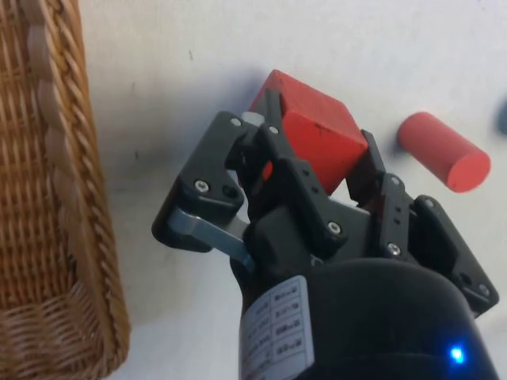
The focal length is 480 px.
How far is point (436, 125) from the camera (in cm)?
31.1
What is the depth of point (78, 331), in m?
0.307
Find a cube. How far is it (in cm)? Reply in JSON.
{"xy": [317, 131], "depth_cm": 22.6}
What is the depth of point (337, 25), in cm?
28.2
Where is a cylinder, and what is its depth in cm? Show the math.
Location: (442, 151)
Edges: (401, 123), (482, 181)
Span in pixels = √((482 - 401)² + (181 - 123)²) = 100 px
Real span ≈ 6.5 cm
Depth = focal length · real span / span in pixels = 480 · 6.5 / 100 = 31.2 cm
